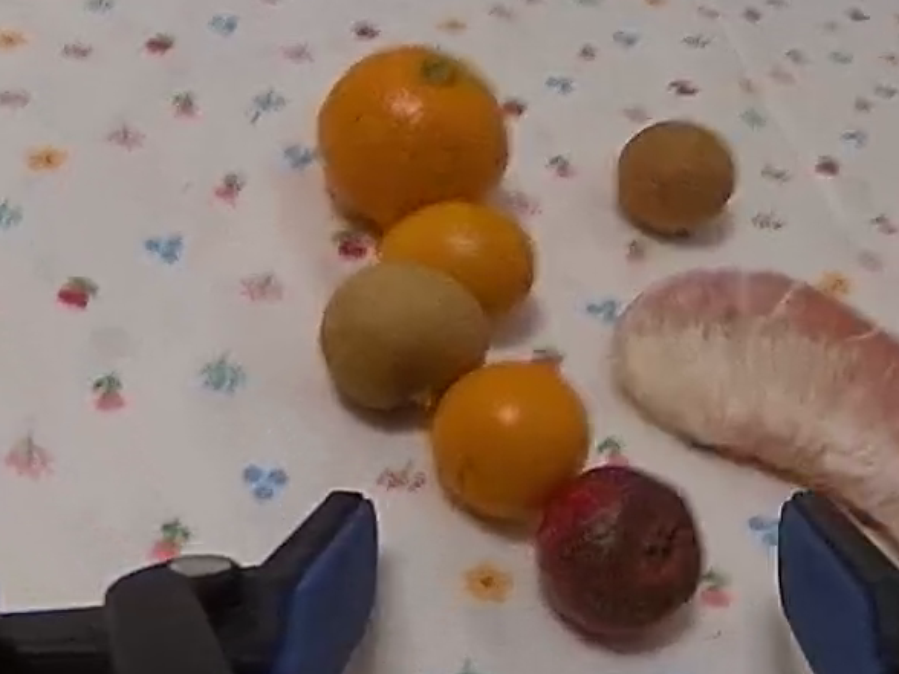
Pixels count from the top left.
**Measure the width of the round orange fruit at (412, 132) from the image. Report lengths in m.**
0.037 metres

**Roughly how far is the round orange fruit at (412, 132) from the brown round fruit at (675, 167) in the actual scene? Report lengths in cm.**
6.4 centimetres

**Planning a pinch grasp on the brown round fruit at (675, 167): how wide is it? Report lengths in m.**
0.027 metres

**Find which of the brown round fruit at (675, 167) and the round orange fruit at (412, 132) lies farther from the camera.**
the brown round fruit

